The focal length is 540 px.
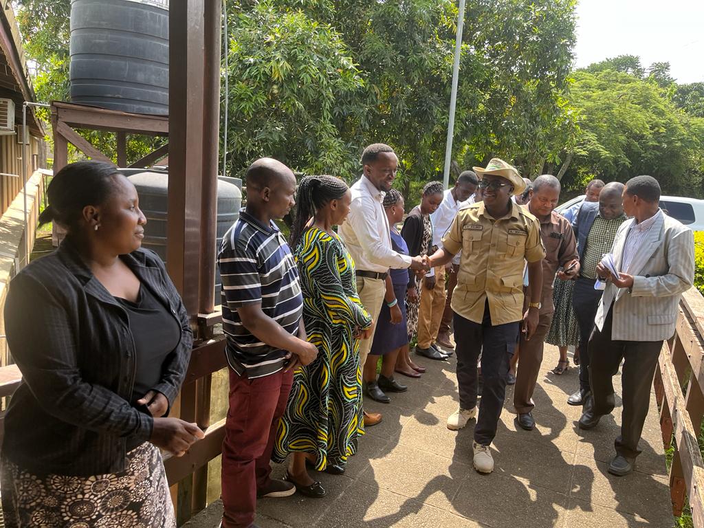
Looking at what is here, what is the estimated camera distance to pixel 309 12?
10.6m

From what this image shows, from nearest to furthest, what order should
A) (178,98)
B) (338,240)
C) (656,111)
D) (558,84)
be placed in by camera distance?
1. (178,98)
2. (338,240)
3. (558,84)
4. (656,111)

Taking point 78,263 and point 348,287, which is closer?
point 78,263

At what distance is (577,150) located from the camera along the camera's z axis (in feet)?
80.4

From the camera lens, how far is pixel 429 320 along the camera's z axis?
5.69 meters

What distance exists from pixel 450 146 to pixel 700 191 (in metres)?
26.5

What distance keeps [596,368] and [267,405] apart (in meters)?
2.57

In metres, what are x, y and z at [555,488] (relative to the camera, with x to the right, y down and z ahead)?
(1.29, 1.42, 3.41)

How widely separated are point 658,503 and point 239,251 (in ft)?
9.89

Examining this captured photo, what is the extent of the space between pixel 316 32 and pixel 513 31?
6470 mm

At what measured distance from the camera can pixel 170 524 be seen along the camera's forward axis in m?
1.79

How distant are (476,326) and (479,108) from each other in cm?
1134

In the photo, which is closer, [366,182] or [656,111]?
[366,182]

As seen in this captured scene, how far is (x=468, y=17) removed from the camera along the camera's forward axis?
45.6 ft

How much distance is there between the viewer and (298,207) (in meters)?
3.12

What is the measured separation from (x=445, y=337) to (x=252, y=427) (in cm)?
395

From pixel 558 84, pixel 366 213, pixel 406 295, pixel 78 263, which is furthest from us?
pixel 558 84

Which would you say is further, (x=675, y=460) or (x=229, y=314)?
(x=675, y=460)

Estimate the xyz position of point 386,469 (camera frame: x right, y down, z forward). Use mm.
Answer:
(222, 1312, 3459)

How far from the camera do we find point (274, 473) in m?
3.30

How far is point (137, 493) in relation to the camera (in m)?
1.63

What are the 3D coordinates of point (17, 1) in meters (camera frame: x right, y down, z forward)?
(-6.94, -5.46, 11.23)

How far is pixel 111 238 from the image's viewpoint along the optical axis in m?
1.56
